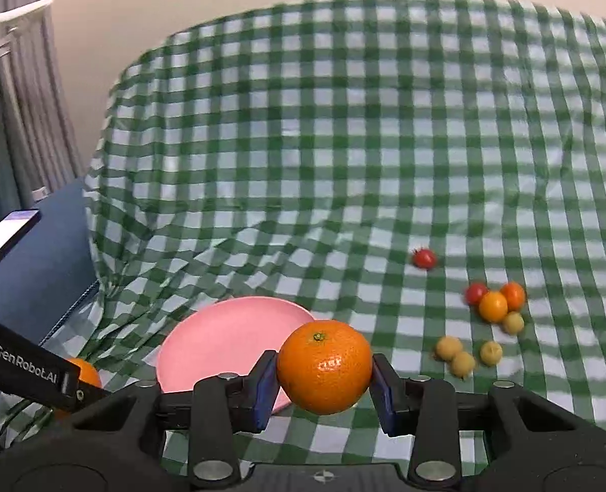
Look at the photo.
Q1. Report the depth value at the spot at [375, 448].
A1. 30.4 cm

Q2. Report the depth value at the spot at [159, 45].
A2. 71.7 cm

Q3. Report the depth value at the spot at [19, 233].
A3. 44.4 cm

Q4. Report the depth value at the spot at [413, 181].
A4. 64.0 cm

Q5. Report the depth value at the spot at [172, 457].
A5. 31.4 cm

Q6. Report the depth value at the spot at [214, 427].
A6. 7.1 cm

